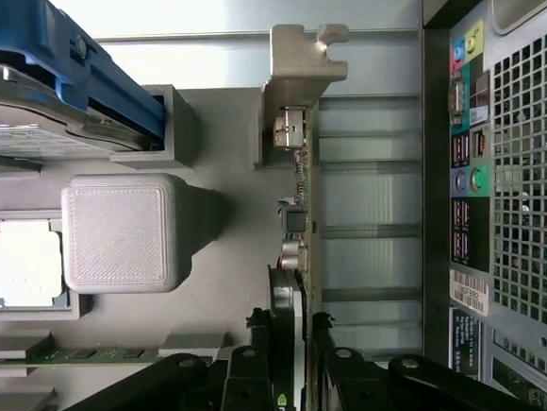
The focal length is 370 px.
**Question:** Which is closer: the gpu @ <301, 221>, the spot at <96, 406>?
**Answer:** the spot at <96, 406>

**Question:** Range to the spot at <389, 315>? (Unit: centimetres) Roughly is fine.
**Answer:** roughly 23cm

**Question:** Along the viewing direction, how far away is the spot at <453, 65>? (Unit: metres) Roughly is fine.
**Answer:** roughly 0.21m

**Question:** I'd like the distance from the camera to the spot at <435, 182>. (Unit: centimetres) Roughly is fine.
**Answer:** roughly 22cm

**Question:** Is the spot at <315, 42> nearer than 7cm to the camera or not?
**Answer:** nope

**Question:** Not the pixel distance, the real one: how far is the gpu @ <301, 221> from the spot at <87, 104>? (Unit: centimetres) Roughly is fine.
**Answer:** roughly 9cm

